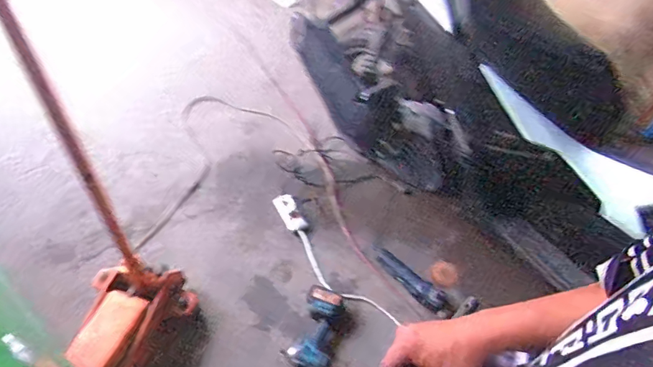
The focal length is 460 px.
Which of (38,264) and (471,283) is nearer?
(471,283)

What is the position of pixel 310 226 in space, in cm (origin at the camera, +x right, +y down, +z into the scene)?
(-5.8, 15.9, 167.8)

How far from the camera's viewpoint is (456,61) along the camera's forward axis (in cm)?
136.9

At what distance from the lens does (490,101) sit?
1.172m

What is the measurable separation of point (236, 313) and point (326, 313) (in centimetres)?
28.2

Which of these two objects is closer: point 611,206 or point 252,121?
point 611,206

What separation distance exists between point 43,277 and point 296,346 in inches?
38.12

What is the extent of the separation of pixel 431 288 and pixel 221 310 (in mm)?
676

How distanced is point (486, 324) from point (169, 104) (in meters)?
2.050

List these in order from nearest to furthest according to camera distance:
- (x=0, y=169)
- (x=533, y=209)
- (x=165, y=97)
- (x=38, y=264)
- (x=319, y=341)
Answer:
(x=533, y=209), (x=319, y=341), (x=38, y=264), (x=0, y=169), (x=165, y=97)

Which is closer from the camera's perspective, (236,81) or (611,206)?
(611,206)

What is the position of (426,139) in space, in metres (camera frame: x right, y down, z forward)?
(0.323, -0.142, 1.474)

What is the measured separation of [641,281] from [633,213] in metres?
0.894

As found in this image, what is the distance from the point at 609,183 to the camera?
107.3 centimetres

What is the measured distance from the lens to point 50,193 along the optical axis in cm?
189.8

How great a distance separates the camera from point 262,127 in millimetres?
2014

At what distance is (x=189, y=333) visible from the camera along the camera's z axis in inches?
53.35

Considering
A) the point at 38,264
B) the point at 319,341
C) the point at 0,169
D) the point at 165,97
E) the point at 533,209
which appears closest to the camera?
the point at 533,209

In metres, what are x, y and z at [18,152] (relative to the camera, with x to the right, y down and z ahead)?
(-1.247, -0.125, 1.845)

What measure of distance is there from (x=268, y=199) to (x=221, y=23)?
98.0cm

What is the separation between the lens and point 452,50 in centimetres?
133.7

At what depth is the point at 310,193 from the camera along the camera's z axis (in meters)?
1.790

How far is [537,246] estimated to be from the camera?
126.0cm
